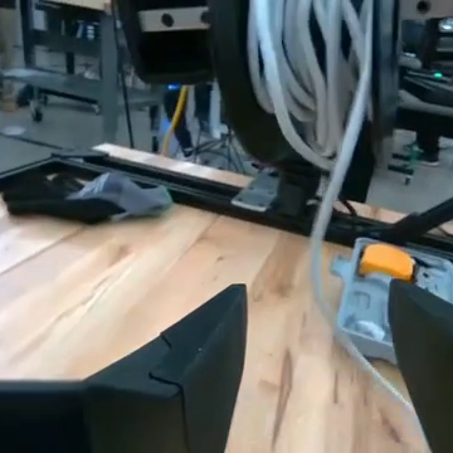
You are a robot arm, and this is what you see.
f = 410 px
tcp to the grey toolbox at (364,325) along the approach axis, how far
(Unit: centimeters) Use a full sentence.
The grey toolbox at (364,325) lies ahead of the gripper tips, along the gripper axis, by 23.3 cm.

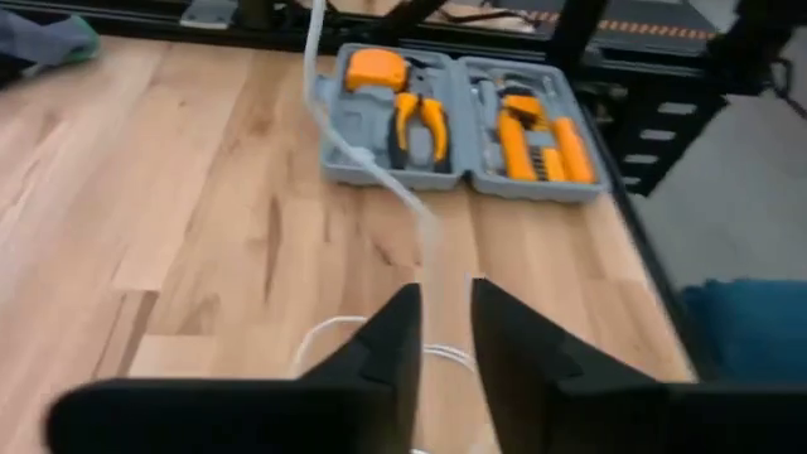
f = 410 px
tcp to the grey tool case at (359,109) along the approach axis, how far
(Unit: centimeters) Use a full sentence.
The grey tool case at (359,109) lies ahead of the gripper tips, along the gripper axis, by 32.0 cm.

